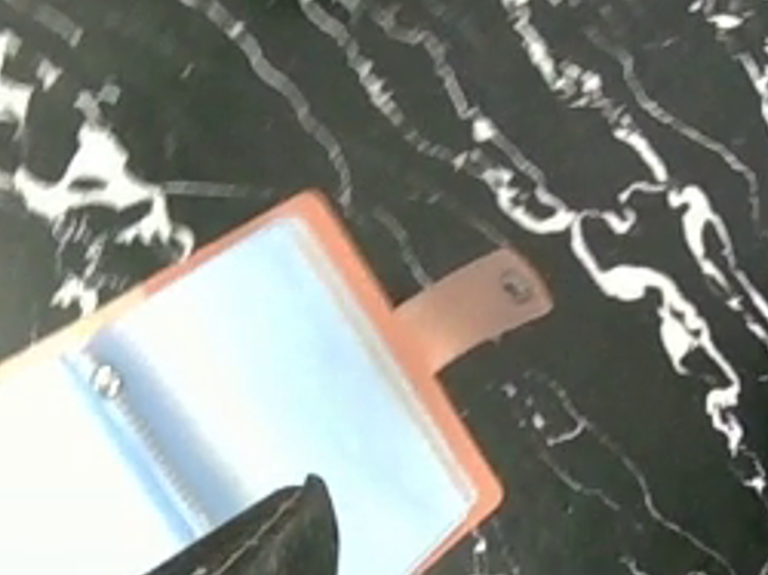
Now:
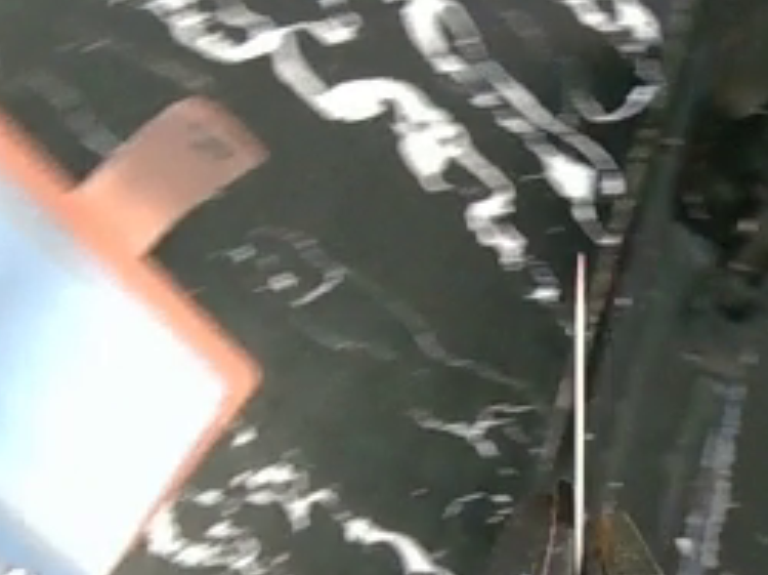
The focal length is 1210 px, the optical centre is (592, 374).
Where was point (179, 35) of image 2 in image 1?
[502, 203]
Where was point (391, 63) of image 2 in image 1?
[659, 257]
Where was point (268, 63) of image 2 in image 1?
[567, 237]
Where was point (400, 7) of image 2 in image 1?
[682, 212]
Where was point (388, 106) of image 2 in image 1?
[653, 292]
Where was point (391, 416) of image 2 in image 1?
[606, 559]
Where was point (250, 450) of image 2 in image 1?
[484, 558]
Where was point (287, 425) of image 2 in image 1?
[518, 544]
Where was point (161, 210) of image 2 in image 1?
[459, 338]
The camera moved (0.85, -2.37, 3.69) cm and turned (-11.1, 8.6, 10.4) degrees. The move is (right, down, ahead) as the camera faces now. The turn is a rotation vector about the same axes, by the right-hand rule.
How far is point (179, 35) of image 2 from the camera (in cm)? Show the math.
Same point in image 1: (502, 203)
Lens distortion: small
Corrected for the turn = (502, 203) rotated by (11.1, -8.6, -10.4) degrees = (253, -15)
Disparity in x = 253 - 179 = 74 px
Pixels from centre = 253 - 592 = -339 px
Depth = (focal length * move right - pixels from centre * move ahead) / disparity = (1210 * 0.85 - (-339) * 3.69) / 74 = (1028.5 - (-1250.91)) / 74 = 2279.41 / 74 = 30.8 cm
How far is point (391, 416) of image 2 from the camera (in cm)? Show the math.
Same point in image 1: (606, 559)
Lens distortion: small
Corrected for the turn = (606, 559) rotated by (11.1, -8.6, -10.4) degrees = (437, 335)
Disparity in y = 335 - 416 = -81 px
Pixels from centre = 335 - 374 = -39 px
Depth = (focal length * move down - pixels from centre * move ahead) / disparity = (1210 * (-2.37) - (-39) * 3.69) / (-81) = (-2867.7 - (-143.91)) / (-81) = -2723.79 / (-81) = 33.6 cm
